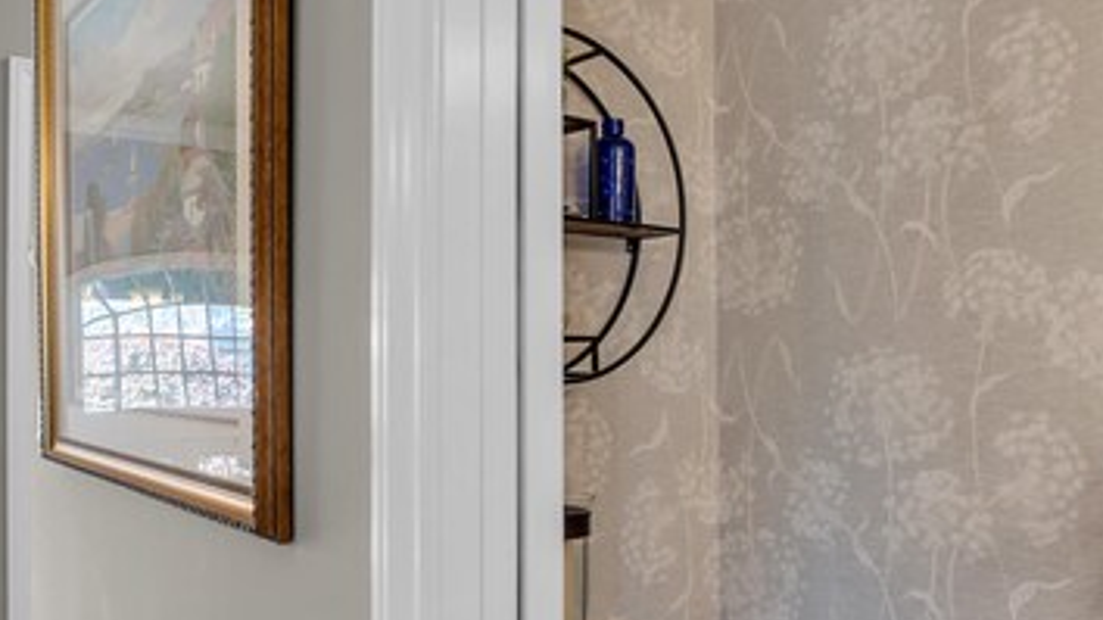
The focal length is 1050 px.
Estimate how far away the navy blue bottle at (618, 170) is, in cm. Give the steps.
Opposite edges: (615, 116), (615, 224)
True size ≈ 18.7 cm
Size in pixels = 224 - 116 = 108 px
Distance = focal length * true size / size in pixels = 1050 * 18.7 / 108 = 181.8 cm
